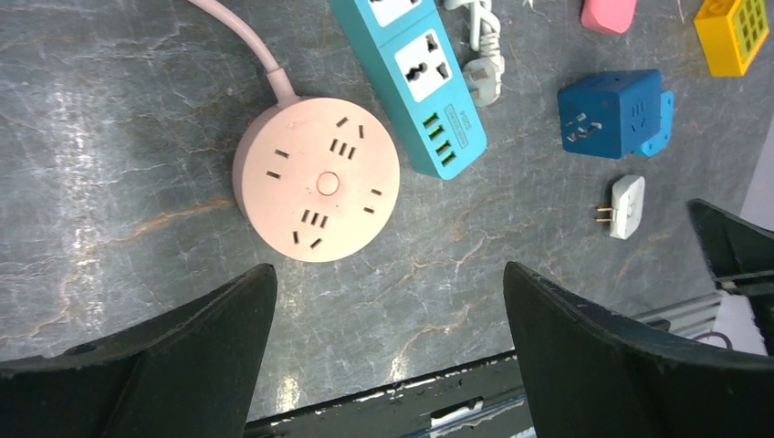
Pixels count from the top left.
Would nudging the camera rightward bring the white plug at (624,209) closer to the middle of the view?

Yes

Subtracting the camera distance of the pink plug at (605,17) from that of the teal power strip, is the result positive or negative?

Negative

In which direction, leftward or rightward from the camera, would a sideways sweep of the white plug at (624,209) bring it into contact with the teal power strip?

Leftward

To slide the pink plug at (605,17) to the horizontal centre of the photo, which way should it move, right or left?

Left

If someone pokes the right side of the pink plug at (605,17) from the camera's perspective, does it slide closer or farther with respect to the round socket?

Closer

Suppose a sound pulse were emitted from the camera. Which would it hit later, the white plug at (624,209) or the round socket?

The white plug

